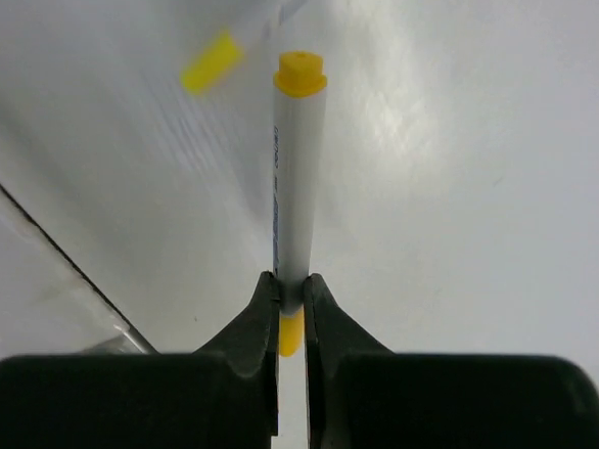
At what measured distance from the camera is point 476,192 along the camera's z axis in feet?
0.700

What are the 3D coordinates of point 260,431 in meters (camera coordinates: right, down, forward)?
(-0.007, 0.036, 0.070)

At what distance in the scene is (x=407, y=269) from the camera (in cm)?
23.9

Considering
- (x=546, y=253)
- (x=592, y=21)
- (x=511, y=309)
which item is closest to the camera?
(x=592, y=21)

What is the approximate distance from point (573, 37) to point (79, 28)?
0.216 metres

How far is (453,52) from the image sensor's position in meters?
0.178

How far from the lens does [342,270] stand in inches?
9.43

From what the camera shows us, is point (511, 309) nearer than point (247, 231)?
No

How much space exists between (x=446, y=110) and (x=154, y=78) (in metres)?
0.137

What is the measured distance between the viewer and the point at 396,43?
6.92 inches

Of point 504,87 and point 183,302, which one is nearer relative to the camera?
point 504,87

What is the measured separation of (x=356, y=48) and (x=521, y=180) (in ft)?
0.367

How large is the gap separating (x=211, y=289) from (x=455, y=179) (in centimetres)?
15.4

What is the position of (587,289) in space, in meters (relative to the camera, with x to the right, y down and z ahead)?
(0.180, 0.041, 0.248)

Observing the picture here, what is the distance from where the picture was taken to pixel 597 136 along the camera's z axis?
0.648 ft

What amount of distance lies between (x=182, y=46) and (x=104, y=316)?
0.568 ft

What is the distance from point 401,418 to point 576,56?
0.678 feet

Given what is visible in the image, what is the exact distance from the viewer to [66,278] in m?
0.239

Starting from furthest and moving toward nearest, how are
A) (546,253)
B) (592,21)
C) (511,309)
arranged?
(511,309) → (546,253) → (592,21)

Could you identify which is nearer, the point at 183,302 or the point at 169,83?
the point at 169,83

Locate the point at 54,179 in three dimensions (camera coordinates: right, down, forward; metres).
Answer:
(-0.128, -0.024, 0.209)

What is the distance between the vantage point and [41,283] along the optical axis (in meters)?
0.240

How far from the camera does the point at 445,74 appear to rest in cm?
18.3
